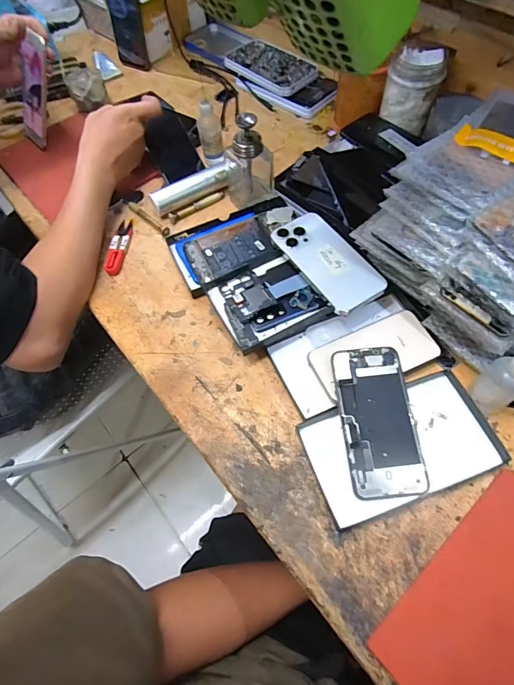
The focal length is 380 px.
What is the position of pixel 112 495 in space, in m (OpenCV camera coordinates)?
(-0.417, 0.441, 1.085)

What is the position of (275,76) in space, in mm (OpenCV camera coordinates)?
(34, -483, 682)

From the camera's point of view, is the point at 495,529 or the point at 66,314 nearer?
the point at 495,529

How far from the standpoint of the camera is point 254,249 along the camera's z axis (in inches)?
19.14

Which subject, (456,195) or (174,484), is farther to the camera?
(174,484)

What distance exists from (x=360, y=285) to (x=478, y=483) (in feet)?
0.75

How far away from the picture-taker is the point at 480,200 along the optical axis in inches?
12.94

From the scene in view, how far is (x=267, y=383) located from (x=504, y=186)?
289 mm

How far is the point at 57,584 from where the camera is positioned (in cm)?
30.3

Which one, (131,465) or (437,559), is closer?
(437,559)

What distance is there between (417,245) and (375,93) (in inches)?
14.16

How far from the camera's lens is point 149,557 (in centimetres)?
99.1

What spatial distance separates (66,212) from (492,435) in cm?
54.1

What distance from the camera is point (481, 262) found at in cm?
33.0

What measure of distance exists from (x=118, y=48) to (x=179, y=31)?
0.430ft

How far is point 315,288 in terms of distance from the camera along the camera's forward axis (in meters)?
0.44

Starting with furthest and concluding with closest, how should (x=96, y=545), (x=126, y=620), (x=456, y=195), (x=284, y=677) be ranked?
(x=96, y=545) > (x=284, y=677) > (x=456, y=195) > (x=126, y=620)

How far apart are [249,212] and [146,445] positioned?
2.785 feet

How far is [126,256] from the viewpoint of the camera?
51.8cm

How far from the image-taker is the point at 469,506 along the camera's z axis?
0.34 m

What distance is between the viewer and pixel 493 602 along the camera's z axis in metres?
0.30

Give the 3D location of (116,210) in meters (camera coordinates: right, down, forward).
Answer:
(-0.211, -0.198, 0.564)

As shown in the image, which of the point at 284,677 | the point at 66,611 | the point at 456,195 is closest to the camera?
the point at 66,611
